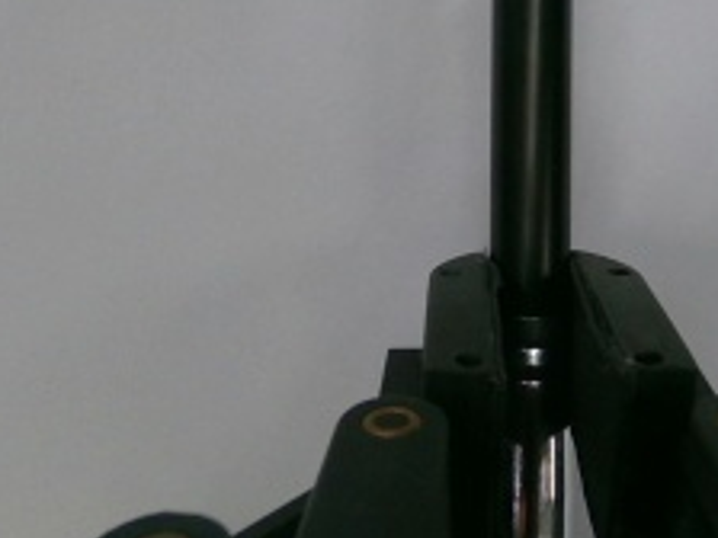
Give the depth of the point at x=81, y=299 relative to the camera. Answer in cm.
Depth: 14.0 centimetres.
I'd like the distance from the camera to the point at x=363, y=485. Answer in cm.
Depth: 6.0 centimetres.
What's the distance from my viewpoint to the point at x=578, y=222? Answer in cm.
Its depth is about 12.5 centimetres.
